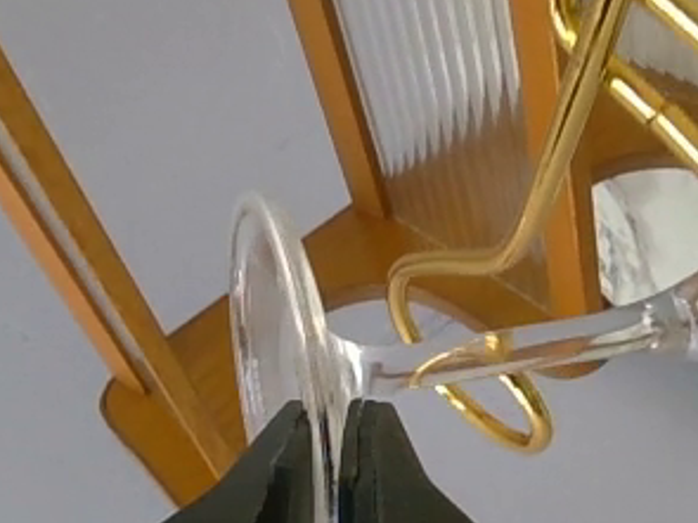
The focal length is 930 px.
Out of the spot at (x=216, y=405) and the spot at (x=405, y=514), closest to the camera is the spot at (x=405, y=514).
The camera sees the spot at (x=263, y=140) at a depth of 56.3 cm.
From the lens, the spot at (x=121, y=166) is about 51.4 cm away.
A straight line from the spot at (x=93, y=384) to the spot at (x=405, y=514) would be 48.6 cm long.
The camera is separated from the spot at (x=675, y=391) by 59.9 cm.
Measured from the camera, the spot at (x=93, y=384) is 55.2 cm away.
